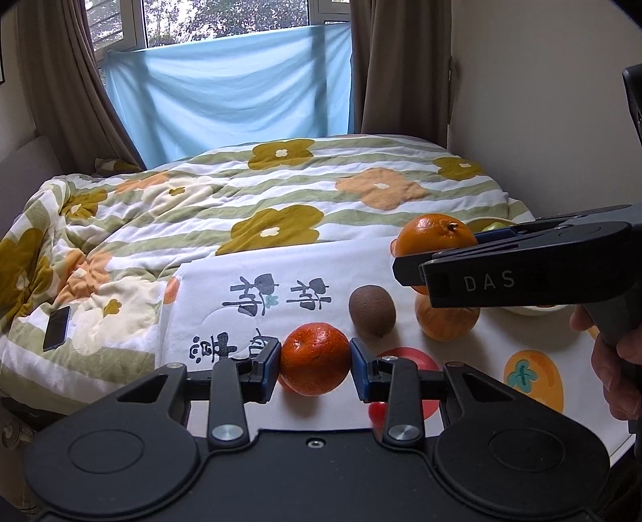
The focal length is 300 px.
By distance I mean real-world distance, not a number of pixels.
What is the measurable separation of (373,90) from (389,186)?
698 millimetres

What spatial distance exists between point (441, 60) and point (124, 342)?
1.69 metres

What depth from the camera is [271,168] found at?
1.06m

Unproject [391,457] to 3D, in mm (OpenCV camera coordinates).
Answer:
(16, 38, 54)

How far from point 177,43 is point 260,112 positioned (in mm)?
613

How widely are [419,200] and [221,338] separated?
2.476 ft

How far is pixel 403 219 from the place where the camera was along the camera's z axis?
0.79m

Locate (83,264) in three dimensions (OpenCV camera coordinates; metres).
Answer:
(-0.717, -0.044, 0.720)

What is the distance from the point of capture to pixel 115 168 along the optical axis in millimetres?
1239

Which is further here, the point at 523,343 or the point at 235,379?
the point at 523,343

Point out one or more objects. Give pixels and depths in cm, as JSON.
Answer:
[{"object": "small tangerine", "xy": [314, 358], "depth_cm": 13.1}]

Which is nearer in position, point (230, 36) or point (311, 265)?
point (311, 265)

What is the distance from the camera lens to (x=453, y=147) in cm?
135.8

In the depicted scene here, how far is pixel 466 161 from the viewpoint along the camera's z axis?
1059 mm

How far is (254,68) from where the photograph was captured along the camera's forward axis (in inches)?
47.51

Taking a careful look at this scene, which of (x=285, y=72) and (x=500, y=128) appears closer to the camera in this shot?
(x=500, y=128)

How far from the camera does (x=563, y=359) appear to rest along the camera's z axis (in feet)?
0.85

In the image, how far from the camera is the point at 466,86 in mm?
1086
